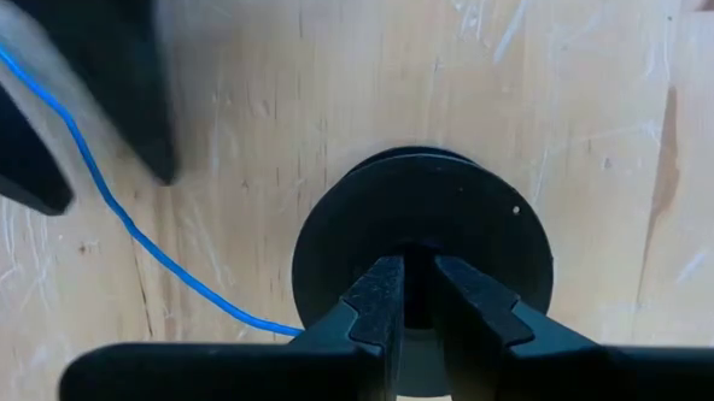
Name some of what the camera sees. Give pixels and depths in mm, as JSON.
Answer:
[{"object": "black round spool", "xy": [421, 245], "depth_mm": 102}]

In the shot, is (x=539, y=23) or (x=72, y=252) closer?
(x=539, y=23)

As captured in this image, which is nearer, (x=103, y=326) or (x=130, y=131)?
(x=130, y=131)

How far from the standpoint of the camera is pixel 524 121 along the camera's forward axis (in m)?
0.124

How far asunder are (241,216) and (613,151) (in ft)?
0.415

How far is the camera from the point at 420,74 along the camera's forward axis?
124 mm

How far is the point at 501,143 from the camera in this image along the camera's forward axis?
0.126 metres

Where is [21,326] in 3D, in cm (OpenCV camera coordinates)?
(-13.4, 5.1, 15.8)

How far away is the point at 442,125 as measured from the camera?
0.127 meters

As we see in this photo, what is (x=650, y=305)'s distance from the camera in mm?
130

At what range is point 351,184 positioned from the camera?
0.103 m

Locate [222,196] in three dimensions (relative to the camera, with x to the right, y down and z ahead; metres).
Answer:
(-0.047, -0.001, 0.139)

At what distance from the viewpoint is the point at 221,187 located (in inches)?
5.46

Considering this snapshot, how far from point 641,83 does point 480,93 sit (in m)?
0.049

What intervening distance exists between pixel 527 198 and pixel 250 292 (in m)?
0.104

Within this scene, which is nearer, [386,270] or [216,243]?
[386,270]

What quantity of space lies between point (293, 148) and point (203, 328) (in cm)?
7.8

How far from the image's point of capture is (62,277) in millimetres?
152
